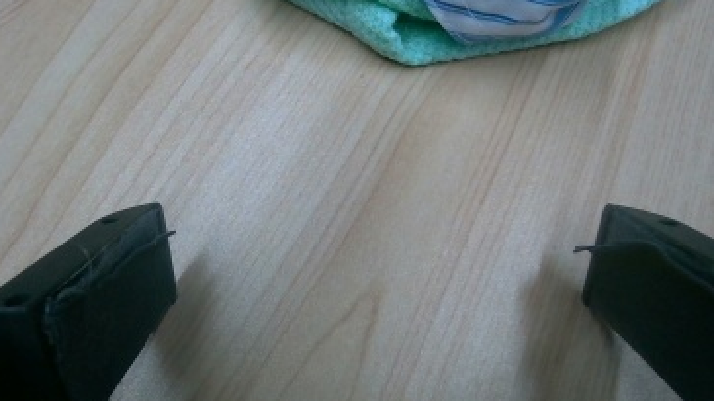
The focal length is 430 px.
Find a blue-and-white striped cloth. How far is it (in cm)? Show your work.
Position in the image: (482, 16)
Opposite edges: (435, 17), (576, 17)
Size in pixels = 576 - 435 = 141 px
Real size ~ 3.7 cm
Depth = focal length * real size / size in pixels = 430 * 3.7 / 141 = 11.3 cm
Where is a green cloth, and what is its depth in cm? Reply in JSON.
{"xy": [388, 18], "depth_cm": 11.6}
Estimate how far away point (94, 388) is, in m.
0.07
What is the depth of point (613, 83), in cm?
12.2
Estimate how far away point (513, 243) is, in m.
0.10
